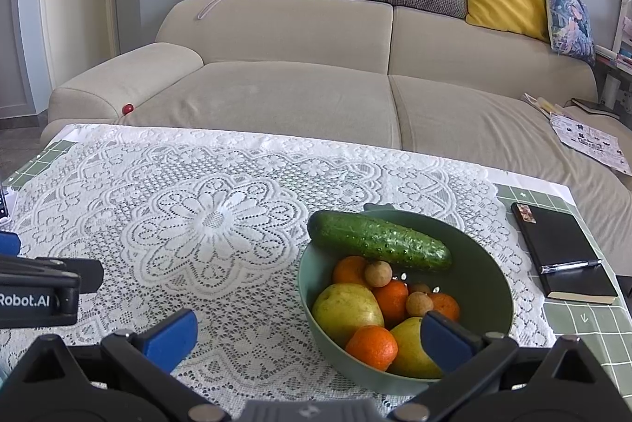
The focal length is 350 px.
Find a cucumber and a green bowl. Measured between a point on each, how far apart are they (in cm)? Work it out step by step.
Cucumber: at (378, 240), depth ~ 31.5 cm
Green bowl: at (492, 289), depth ~ 30.5 cm
Offset in the image plane ~ 12.5 cm
Depth offset = 31.5 - 30.5 = 1.0 cm
Distance = sqrt(offset in the image plane**2 + depth offset**2) = sqrt(12.5**2 + 1.0**2) = 12.5 cm
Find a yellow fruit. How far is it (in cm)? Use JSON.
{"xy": [408, 347], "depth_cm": 26.6}
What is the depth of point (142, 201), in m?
0.496
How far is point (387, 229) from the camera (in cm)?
32.1
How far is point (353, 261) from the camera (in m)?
0.348
